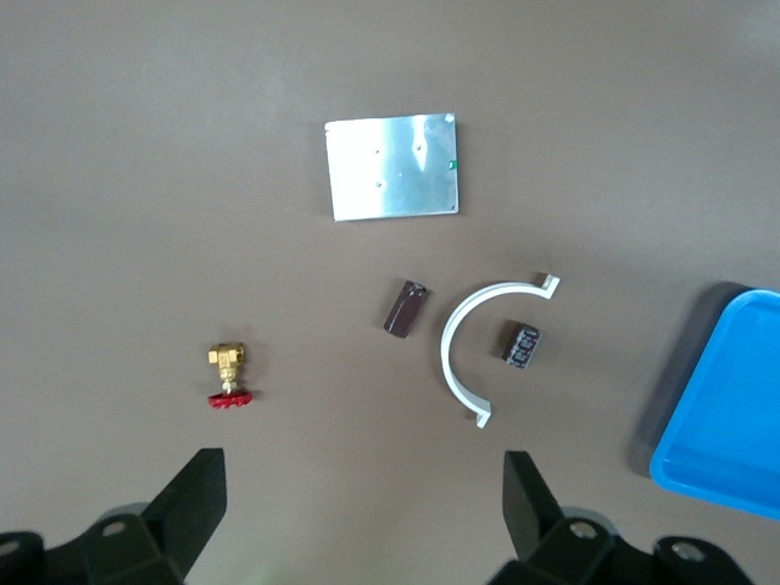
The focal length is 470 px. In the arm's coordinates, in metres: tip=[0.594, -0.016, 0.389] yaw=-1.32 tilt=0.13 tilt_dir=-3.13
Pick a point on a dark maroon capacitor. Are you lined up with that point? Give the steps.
Dark maroon capacitor: at (410, 301)
Where the gripper would land: (395, 278)
Error right in the picture ≈ 0.017 m
Error up in the picture ≈ -0.023 m
Picture right, in the arm's axes = (cos(yaw), sin(yaw)) = (cos(-1.32), sin(-1.32)) = (0.248, -0.969)
Picture up, in the arm's axes = (-sin(yaw), cos(yaw)) = (0.969, 0.248)
Move = error right · picture right + error up · picture up = 0.017 · (0.248, -0.969) + (-0.023) · (0.969, 0.248) = (-0.018, -0.022) m
Goal = tip + move = (0.594, -0.016) + (-0.018, -0.022) = (0.576, -0.038) m
Length of the move = √((-0.018)² + (-0.022)²) = 0.028 m
Lined up (within 0.02 m)? 0.028 ≥ 0.02, so no
